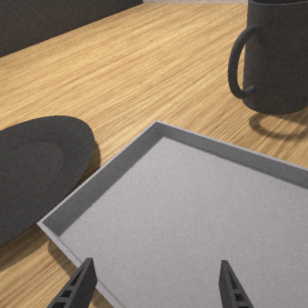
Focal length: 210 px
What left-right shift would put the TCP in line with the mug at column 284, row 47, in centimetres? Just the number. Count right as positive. 11.1
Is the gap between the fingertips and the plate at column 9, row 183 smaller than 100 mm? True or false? false
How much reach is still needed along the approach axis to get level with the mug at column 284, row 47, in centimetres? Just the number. 15.4
